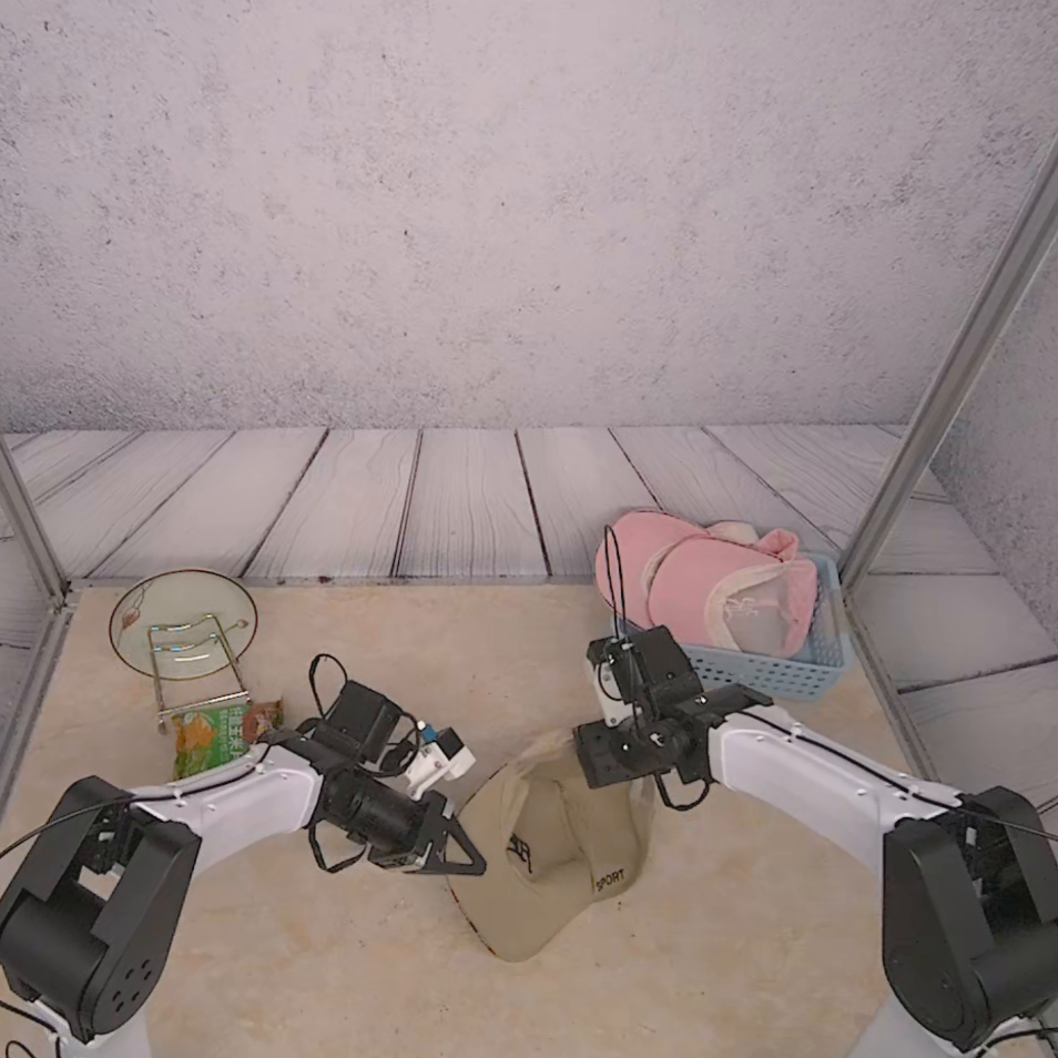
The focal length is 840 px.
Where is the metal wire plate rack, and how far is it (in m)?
(164, 708), 1.059 m
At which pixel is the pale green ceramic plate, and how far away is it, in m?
(182, 622), 1.011 m
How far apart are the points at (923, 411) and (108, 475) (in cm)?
105.4
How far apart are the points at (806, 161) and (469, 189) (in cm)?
34.0
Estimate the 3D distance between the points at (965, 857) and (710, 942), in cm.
41.7
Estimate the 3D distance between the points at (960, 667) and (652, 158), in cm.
69.9
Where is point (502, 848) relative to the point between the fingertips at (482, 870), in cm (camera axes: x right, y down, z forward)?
2.3, -1.4, 3.0
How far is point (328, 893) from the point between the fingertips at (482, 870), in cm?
19.3
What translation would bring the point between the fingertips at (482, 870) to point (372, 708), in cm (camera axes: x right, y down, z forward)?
-10.8, -16.7, -6.5
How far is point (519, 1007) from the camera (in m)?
0.851
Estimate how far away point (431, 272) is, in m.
0.931
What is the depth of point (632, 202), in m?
0.876
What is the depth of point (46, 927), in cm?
49.4
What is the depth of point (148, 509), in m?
1.176
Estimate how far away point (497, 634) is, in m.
1.178
